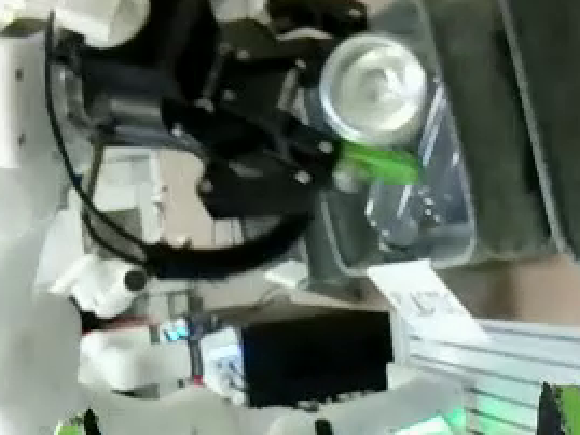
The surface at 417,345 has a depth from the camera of 45.7 inches.
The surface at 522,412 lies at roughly 35.3 inches from the camera.
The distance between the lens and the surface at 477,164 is 22.7 inches.
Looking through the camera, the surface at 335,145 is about 14.9 inches away.
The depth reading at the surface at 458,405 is 41.4 inches.
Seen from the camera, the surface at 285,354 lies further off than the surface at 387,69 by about 68.0 inches.
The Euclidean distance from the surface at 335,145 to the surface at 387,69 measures 1.8 inches.
